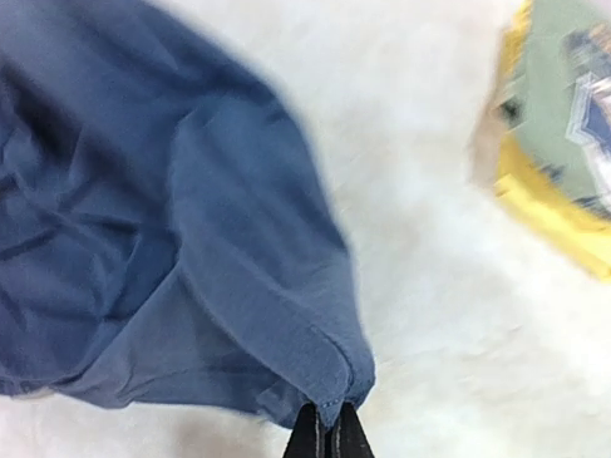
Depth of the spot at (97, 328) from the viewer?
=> ~23.1cm
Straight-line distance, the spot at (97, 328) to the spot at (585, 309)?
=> ~41.5cm
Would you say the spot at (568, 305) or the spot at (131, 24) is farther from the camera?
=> the spot at (568, 305)
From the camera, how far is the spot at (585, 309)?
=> ~35.3cm
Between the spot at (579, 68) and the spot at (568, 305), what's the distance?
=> ~22.0cm
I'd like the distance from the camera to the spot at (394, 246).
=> ~31.9cm
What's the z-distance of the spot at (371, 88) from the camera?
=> ~34.8cm
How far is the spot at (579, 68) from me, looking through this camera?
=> ~30.9cm
